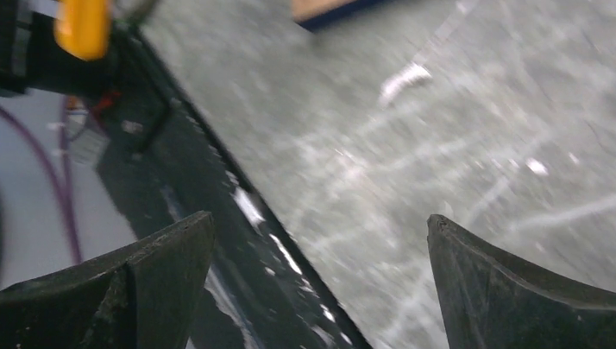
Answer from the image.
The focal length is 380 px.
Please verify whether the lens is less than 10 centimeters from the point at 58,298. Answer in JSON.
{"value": true}
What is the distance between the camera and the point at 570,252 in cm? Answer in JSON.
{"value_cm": 16.1}
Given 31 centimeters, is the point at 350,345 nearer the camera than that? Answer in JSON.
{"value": true}
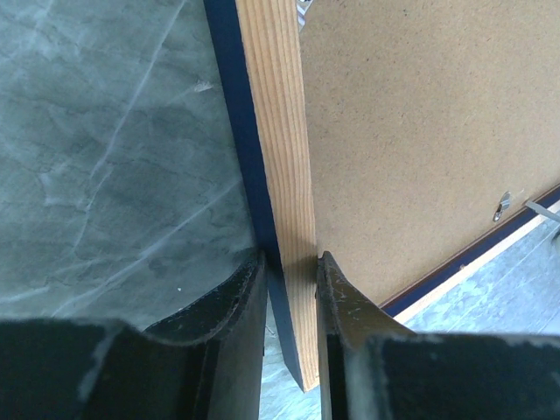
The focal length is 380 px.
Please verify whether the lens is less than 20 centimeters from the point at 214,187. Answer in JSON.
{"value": true}
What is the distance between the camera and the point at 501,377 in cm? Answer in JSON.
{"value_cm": 3.0}
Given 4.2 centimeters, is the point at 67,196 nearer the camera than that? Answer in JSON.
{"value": false}
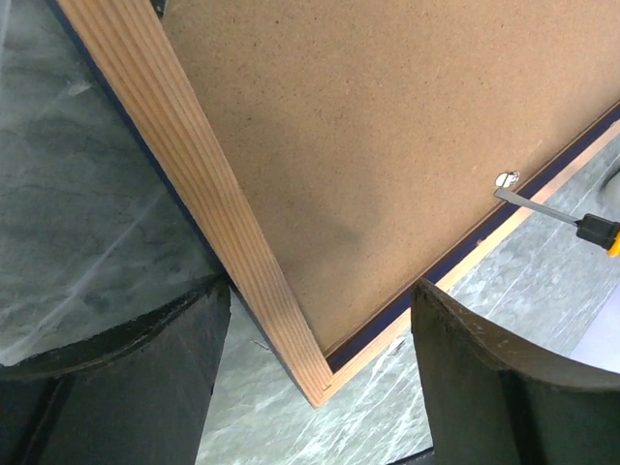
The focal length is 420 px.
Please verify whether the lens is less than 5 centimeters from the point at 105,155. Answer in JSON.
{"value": false}
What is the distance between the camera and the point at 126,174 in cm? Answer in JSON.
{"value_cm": 11.5}
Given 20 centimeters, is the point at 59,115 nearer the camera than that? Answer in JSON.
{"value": true}
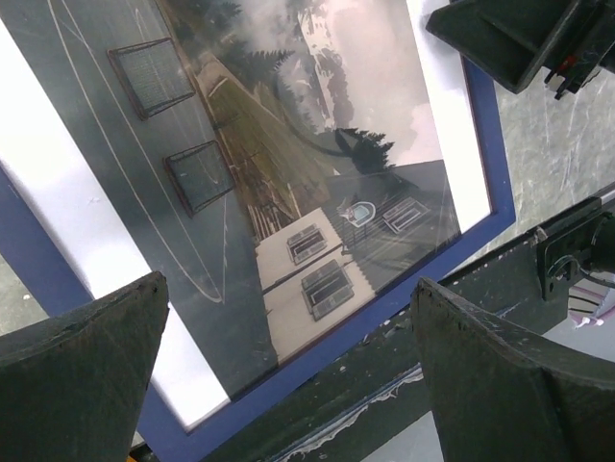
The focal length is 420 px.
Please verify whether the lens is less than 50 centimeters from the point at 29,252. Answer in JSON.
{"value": true}
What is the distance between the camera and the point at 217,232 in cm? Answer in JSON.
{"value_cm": 25.3}
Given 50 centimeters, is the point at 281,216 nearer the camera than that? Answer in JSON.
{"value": true}
